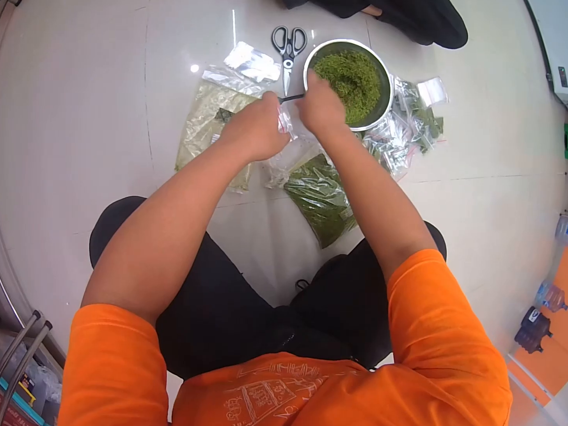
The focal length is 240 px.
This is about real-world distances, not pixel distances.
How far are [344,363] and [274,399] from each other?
0.615ft

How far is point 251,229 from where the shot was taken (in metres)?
0.614

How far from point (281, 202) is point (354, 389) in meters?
0.480

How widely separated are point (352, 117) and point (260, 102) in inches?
11.79

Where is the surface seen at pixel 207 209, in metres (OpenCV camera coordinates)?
(-0.086, -0.004, 0.261)

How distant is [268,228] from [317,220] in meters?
0.127

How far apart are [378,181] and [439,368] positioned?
0.837ft

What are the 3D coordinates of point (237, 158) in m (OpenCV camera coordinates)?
(-0.054, -0.064, 0.276)

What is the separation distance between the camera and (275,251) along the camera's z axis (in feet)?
2.103

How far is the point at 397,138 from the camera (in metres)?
0.590

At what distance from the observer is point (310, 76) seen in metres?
0.405

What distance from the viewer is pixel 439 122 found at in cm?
62.3

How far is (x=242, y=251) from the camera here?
2.054ft

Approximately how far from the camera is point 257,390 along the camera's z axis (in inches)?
8.11

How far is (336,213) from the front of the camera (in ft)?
1.926

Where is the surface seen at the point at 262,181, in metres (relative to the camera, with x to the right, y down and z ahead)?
(-0.052, -0.076, 0.585)

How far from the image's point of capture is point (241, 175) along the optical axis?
21.14 inches

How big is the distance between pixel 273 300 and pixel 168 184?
1.724 feet
